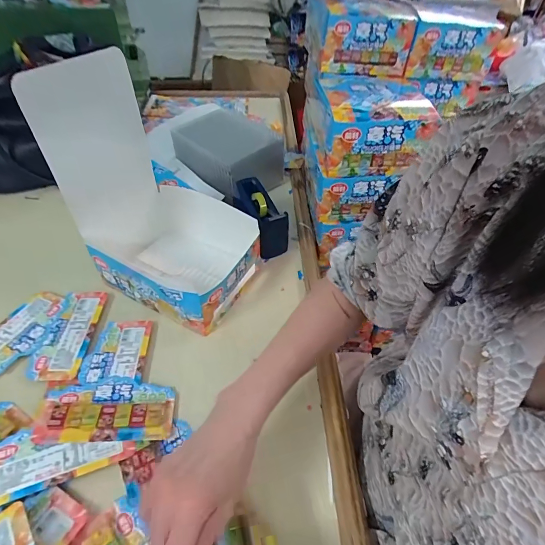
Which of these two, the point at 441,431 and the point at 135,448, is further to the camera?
the point at 135,448

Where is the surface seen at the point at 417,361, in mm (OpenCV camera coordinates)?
(99, 61, 241)

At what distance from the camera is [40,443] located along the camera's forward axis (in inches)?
14.92

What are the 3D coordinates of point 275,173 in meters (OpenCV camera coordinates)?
(0.006, -0.212, 0.754)

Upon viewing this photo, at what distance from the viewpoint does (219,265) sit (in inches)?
24.88

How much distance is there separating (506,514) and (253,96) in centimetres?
114.0

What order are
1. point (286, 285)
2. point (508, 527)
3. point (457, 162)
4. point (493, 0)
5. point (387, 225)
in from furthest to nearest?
point (493, 0), point (286, 285), point (387, 225), point (457, 162), point (508, 527)

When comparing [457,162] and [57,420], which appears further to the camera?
[57,420]

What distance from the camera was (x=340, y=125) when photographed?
488 millimetres

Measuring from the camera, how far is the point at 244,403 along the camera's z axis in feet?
1.04

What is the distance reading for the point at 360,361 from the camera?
0.57m

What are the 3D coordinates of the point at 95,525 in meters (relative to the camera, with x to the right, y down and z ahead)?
(-0.173, 0.247, 0.344)

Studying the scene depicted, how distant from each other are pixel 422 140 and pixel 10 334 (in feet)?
2.11

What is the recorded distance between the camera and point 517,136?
8.21 inches

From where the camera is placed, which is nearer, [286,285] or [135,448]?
[135,448]

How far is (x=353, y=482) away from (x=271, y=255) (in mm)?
361

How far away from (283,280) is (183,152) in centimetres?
36.9

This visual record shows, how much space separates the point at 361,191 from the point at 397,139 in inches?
3.63

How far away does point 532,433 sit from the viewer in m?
0.16

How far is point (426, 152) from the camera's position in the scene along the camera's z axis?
282mm

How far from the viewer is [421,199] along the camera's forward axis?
260mm

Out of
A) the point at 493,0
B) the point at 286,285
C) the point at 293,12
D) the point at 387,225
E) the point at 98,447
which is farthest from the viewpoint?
the point at 493,0

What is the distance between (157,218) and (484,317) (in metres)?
0.52
